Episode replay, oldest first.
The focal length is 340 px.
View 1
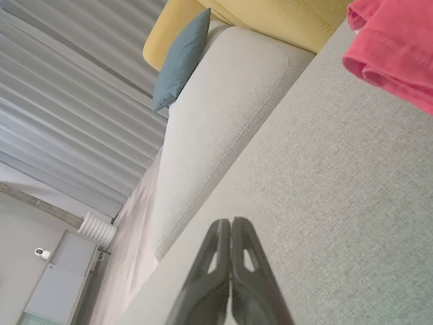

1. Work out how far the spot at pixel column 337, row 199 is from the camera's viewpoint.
about 0.23 m
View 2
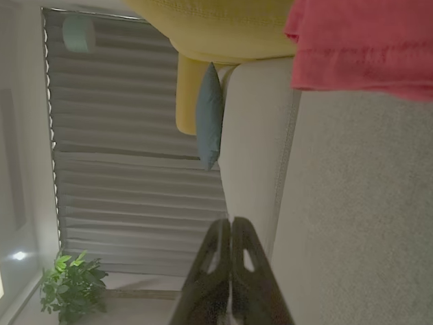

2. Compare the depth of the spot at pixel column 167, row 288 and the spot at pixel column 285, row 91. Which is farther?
the spot at pixel column 167, row 288
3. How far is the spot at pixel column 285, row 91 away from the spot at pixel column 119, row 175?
about 3.61 m
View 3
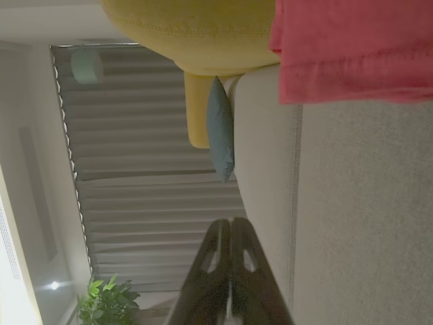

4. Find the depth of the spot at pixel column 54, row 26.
about 2.46 m
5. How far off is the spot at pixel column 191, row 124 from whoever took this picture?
about 3.04 m
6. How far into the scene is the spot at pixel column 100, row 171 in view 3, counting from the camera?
about 4.01 m
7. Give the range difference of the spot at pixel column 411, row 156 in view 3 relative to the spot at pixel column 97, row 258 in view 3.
about -4.10 m
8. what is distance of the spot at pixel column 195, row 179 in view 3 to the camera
about 4.02 m
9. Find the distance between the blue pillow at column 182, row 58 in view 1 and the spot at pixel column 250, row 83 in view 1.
about 1.12 m
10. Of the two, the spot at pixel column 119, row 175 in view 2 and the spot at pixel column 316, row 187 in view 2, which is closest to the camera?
the spot at pixel column 316, row 187 in view 2
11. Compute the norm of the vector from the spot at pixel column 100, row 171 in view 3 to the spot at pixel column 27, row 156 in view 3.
about 0.75 m
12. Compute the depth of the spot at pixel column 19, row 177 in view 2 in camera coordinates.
about 3.82 m
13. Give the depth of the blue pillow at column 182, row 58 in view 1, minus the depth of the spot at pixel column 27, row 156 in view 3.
-1.89 m
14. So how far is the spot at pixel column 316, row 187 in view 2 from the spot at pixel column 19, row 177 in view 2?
about 4.20 m
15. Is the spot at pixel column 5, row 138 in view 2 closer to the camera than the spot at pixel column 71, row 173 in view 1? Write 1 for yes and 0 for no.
1
